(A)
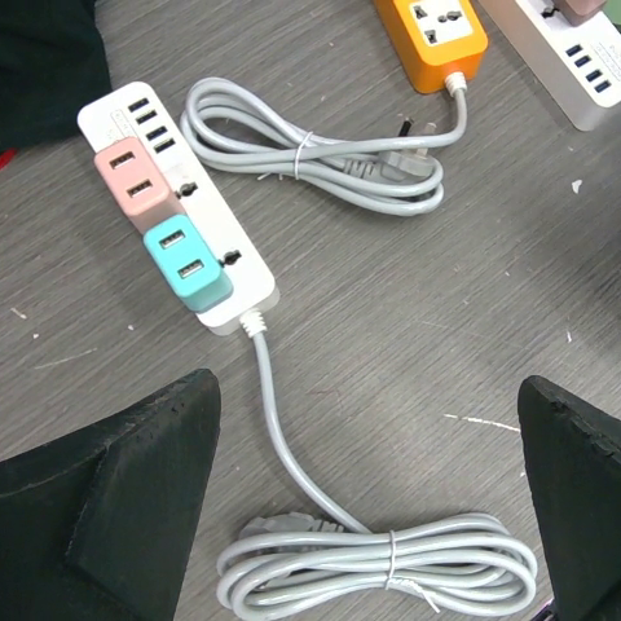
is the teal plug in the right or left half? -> Left.
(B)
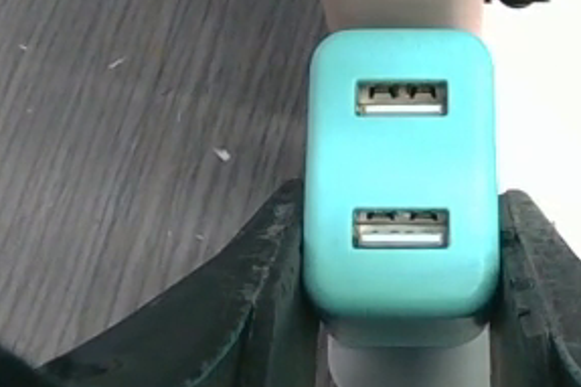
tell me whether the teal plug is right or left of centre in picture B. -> Right.
